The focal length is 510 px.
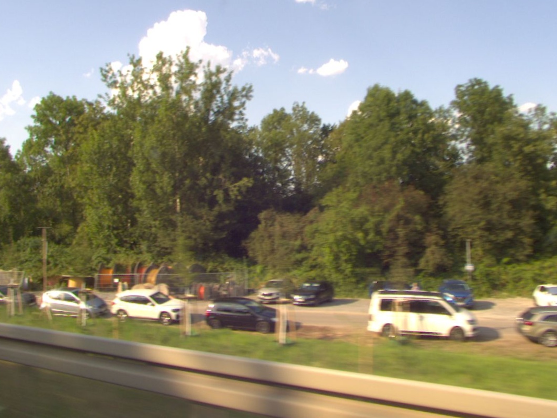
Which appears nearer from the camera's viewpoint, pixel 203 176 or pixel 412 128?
pixel 203 176

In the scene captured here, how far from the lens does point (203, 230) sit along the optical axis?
1719 inches

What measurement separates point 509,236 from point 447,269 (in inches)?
241

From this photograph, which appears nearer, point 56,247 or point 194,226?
point 194,226

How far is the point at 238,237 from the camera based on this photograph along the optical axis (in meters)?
52.3

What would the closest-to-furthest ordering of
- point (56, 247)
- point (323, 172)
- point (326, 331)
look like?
point (326, 331) < point (56, 247) < point (323, 172)

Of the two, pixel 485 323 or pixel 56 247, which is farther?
pixel 56 247

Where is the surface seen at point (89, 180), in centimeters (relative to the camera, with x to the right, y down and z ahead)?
(-1909, -276, 5163)

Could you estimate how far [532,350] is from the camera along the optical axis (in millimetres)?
21830

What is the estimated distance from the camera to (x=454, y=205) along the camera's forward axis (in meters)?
43.0

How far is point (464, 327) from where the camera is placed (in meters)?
22.7

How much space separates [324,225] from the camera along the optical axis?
40.2 m

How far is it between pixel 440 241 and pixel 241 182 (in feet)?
65.8

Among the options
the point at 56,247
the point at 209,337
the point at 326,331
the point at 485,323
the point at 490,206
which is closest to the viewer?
the point at 209,337

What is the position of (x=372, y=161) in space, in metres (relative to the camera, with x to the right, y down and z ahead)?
(8.41, -4.03, 46.40)

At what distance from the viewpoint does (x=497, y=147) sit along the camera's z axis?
168 feet

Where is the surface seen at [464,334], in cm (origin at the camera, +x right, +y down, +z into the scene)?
(825, 538, 2275)

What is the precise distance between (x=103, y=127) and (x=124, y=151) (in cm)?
317

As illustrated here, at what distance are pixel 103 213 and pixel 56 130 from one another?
20.1 m

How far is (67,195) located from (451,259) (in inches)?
1569

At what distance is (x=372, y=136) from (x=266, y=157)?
17.1 metres

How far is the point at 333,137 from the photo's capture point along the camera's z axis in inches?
2434

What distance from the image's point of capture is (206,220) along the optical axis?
44.1m
